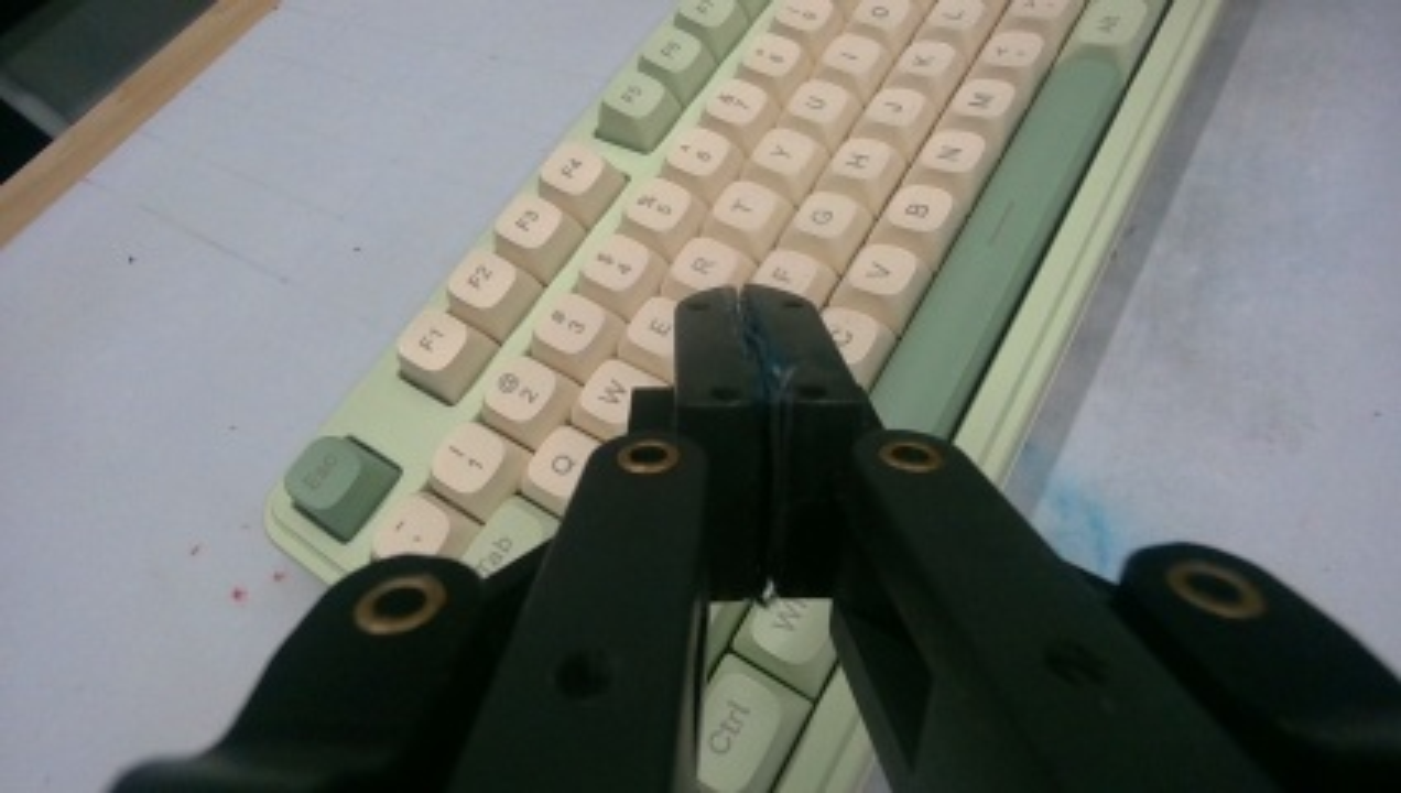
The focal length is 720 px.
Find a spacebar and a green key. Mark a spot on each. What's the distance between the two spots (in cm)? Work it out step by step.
Spacebar: pixel (930, 375), depth ≈ 14.6 cm
Green key: pixel (338, 480), depth ≈ 15.4 cm
Difference in the image plane ≈ 12.7 cm
Depth difference = 15.4 - 14.6 = 0.8 cm
Straight-line distance = √(difference in the image plane² + depth difference²) = √(12.7² + 0.8²) = 12.7 cm
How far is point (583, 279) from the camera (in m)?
0.169
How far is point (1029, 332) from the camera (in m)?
0.152
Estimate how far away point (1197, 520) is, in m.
0.146
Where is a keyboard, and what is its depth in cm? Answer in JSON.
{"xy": [877, 156], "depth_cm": 17.3}
